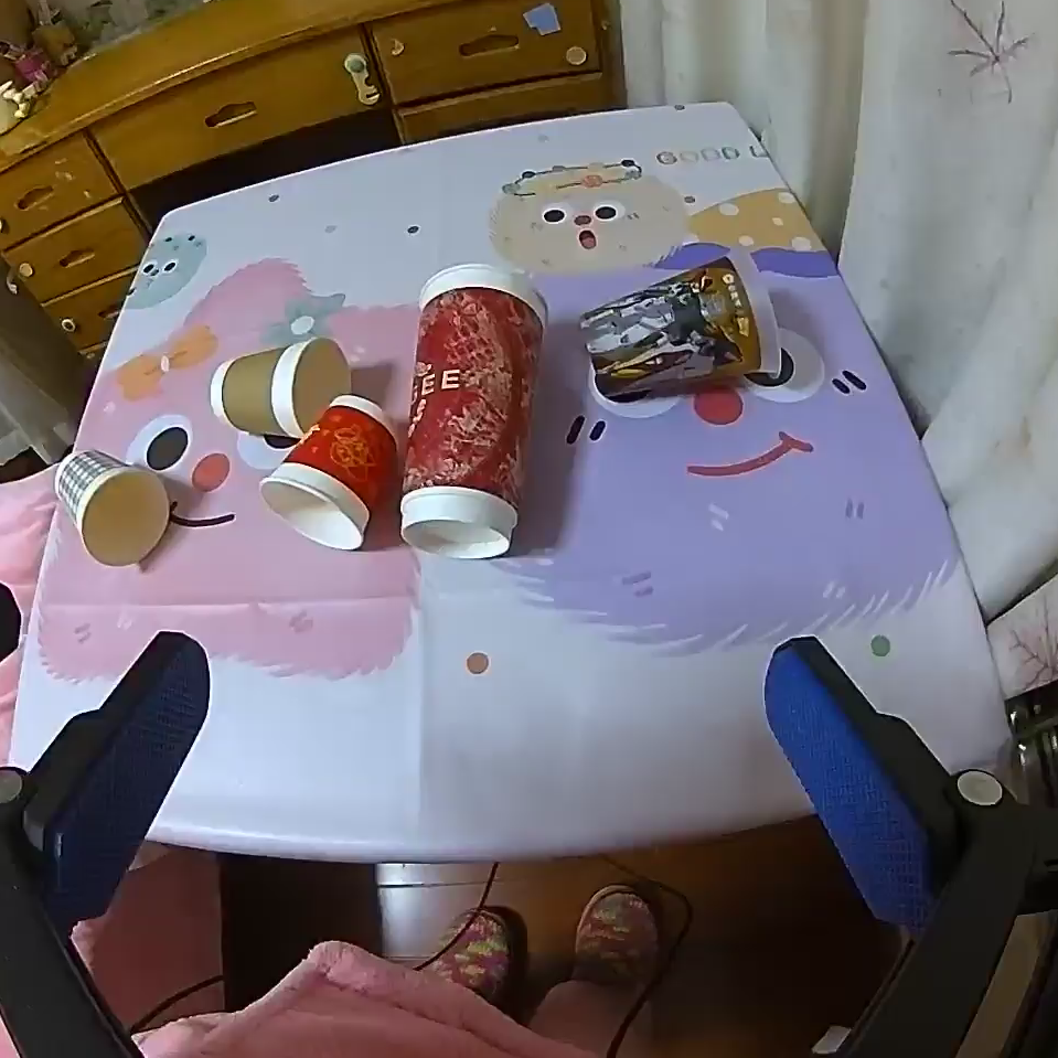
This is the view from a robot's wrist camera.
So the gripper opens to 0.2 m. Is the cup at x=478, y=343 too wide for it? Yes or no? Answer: No
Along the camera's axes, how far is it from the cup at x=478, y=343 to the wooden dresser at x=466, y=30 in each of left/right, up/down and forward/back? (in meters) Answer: 0.025 to the left / 0.585 up / 0.480 forward
